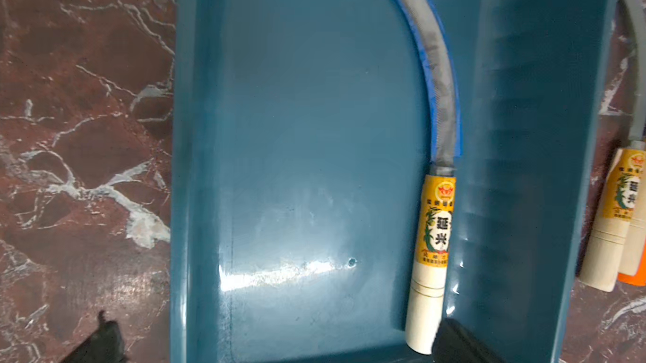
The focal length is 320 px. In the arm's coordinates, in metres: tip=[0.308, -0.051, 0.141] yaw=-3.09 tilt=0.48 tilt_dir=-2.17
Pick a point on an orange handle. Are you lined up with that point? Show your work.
Orange handle: at (637, 281)
Going straight down, the gripper lands at: (223, 217)
Gap right in the picture: about 0.401 m
Gap up in the picture: about -0.089 m
Picture right, in the arm's axes = (cos(yaw), sin(yaw)) = (cos(-3.09), sin(-3.09)) = (-0.999, -0.052)
Picture up, in the arm's axes = (-sin(yaw), cos(yaw)) = (0.052, -0.999)
Move = gap right * picture right + gap up * picture up = 0.401 * (-0.999, -0.052) + (-0.089) * (0.052, -0.999) = (-0.405, 0.068) m
Goal = tip + move = (0.308, -0.051) + (-0.405, 0.068) = (-0.097, 0.017) m
Distance to move = sqrt((-0.405)^2 + 0.068^2) = 0.411 m
Lined up (within 0.02 m)? 0.411 >= 0.02, so no
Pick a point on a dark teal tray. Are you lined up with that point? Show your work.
Dark teal tray: at (300, 149)
Going straight down, the gripper lands at: (223, 217)
Gap right in the picture: about 0.053 m
Gap up in the picture: about 0.041 m
Picture right, in the arm's axes = (cos(yaw), sin(yaw)) = (cos(-3.09), sin(-3.09)) = (-0.999, -0.052)
Picture up, in the arm's axes = (-sin(yaw), cos(yaw)) = (0.052, -0.999)
Move = gap right * picture right + gap up * picture up = 0.053 * (-0.999, -0.052) + 0.041 * (0.052, -0.999) = (-0.051, -0.044) m
Goal = tip + move = (0.308, -0.051) + (-0.051, -0.044) = (0.257, -0.095) m
Distance to move = sqrt((-0.051)^2 + (-0.044)^2) = 0.067 m
Lined up (within 0.02 m)? 0.067 >= 0.02, so no
